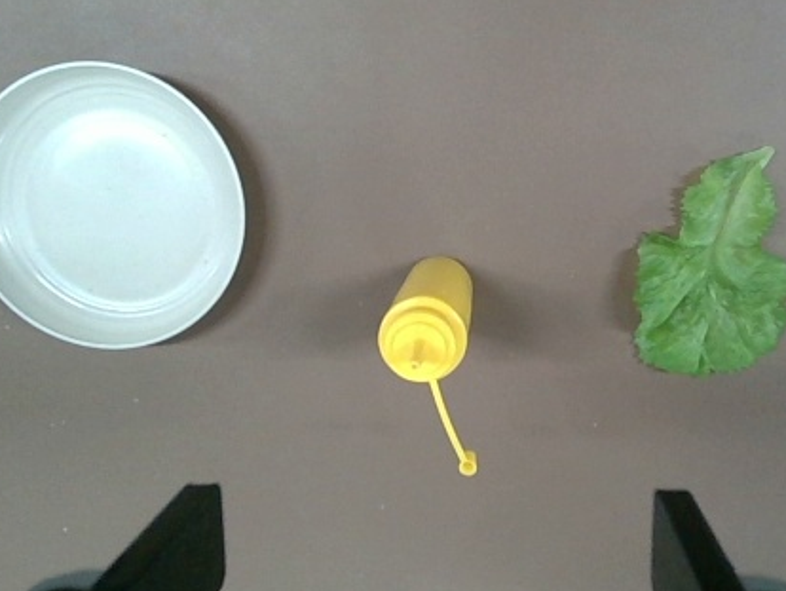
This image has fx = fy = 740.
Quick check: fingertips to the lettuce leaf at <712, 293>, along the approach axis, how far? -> 14.0 in.
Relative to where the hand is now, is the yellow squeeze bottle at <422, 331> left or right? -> Left.
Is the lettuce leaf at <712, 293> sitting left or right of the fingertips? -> Right.
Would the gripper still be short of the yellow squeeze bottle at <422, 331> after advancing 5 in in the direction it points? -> Yes.
